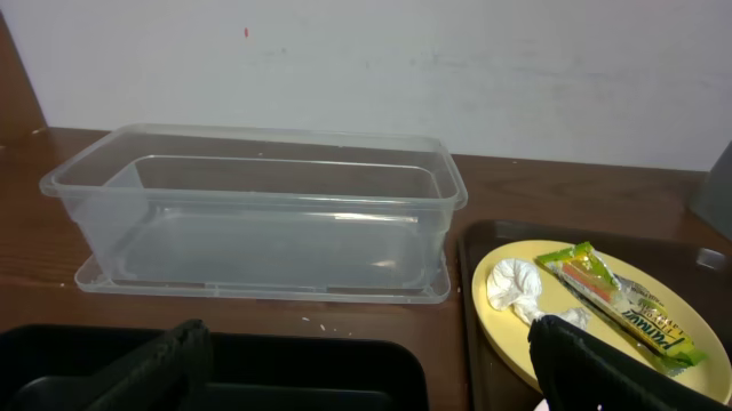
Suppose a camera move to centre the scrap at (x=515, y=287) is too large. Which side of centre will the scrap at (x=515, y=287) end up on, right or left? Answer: left
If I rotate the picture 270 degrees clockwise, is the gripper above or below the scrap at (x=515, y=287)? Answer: below
